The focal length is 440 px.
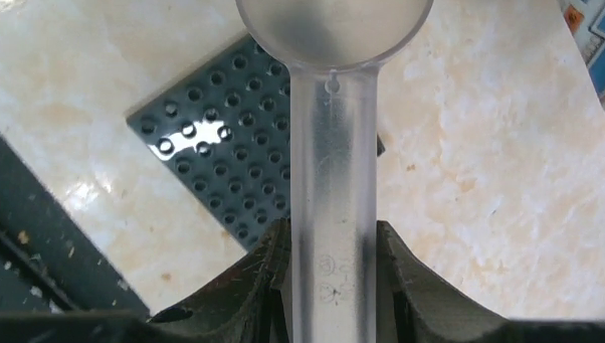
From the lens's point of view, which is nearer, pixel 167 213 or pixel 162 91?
pixel 162 91

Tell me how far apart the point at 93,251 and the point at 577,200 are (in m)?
0.492

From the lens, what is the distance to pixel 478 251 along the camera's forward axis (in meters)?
0.439

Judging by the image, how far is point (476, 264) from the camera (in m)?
0.446

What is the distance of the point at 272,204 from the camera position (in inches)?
12.12

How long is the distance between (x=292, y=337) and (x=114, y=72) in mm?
195

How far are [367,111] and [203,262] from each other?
23.6 centimetres

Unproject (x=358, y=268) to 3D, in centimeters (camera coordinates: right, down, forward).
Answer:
(1.5, 2.5, 11.4)

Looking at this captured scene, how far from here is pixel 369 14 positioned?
0.100 m

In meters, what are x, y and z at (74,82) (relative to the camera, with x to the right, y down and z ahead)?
(-0.121, -0.047, 0.244)

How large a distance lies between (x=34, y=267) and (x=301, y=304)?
22.8 centimetres

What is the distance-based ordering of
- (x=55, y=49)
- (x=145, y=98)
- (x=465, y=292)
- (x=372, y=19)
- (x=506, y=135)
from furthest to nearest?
(x=465, y=292) > (x=506, y=135) > (x=145, y=98) > (x=55, y=49) > (x=372, y=19)

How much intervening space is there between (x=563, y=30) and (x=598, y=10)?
181 mm

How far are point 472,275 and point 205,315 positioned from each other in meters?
0.435

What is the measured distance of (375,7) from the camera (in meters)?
0.099

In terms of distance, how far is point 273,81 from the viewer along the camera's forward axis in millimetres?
275

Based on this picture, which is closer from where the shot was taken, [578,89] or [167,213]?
[167,213]

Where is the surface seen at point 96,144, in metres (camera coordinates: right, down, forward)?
(-0.117, -0.016, 0.260)

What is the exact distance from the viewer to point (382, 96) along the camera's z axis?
320 millimetres

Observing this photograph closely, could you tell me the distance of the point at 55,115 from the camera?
247 millimetres

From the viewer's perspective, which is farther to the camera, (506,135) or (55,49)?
(506,135)

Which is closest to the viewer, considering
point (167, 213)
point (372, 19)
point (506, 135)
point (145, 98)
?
point (372, 19)

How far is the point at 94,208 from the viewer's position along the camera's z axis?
274 mm
